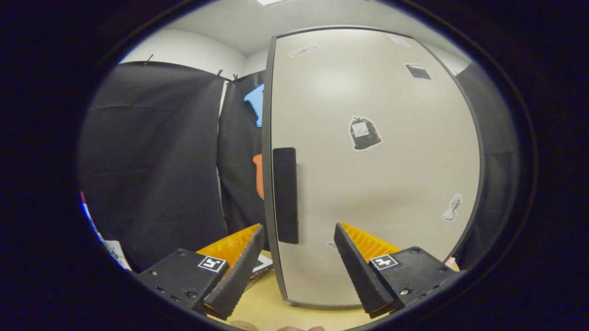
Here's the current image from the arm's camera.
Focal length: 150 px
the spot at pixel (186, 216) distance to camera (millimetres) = 616
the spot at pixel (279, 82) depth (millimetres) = 214
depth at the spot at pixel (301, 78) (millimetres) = 197
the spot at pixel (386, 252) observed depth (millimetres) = 73
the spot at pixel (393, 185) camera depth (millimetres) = 152
